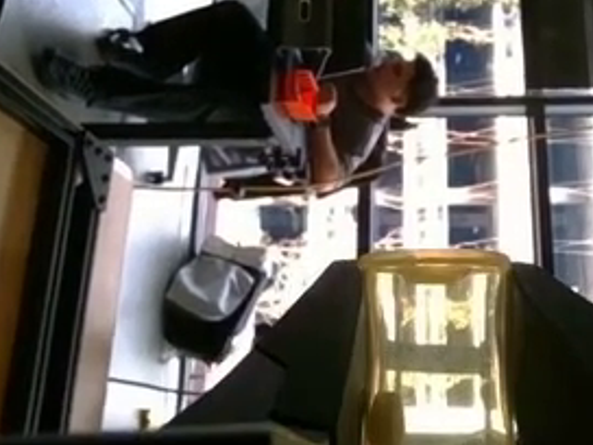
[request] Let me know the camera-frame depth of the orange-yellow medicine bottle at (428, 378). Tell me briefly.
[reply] Around 92 millimetres.
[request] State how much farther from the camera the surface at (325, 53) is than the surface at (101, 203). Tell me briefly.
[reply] Around 894 millimetres, I think.
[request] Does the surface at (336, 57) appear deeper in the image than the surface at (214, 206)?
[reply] no
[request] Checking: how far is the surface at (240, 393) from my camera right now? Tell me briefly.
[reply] Looks like 67 millimetres.
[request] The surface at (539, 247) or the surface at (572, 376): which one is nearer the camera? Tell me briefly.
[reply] The closer one is the surface at (572, 376).
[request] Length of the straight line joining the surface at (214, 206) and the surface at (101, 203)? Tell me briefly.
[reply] Roughly 2054 millimetres in a straight line.
